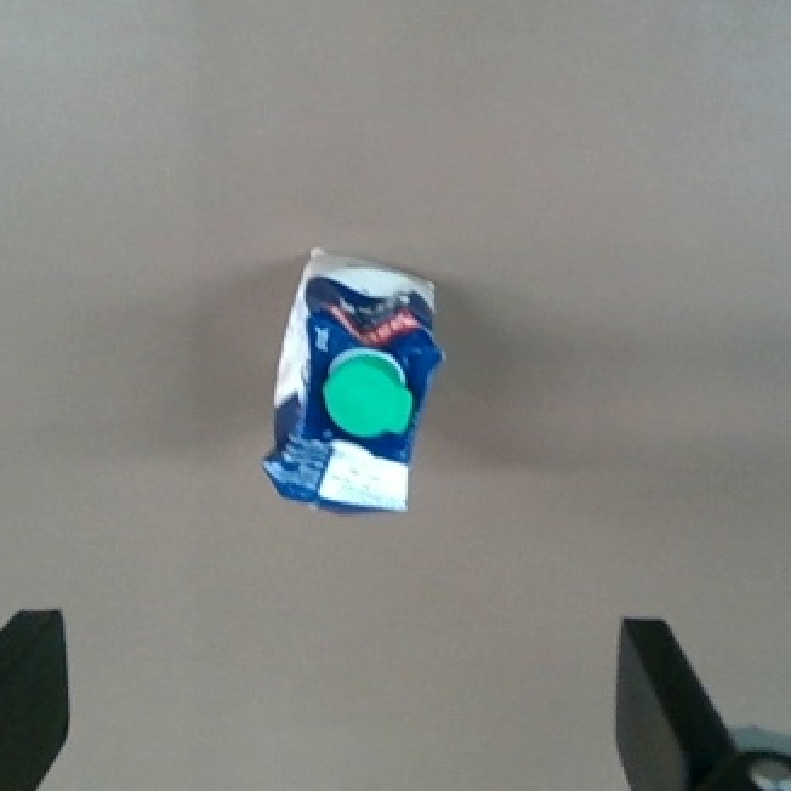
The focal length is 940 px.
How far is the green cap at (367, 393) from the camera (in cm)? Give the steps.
Real size: about 3.5 cm
Edge pixels: (359, 349), (375, 435)
Apparent size = sqrt((375 - 359)^2 + (435 - 349)^2) = 87 px
Distance from the camera = focal length * real size / apparent size = 940 * 3.5 / 87 = 37.8 cm
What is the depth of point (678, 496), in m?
0.588
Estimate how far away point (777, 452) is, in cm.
58.4
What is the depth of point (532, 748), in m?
0.619
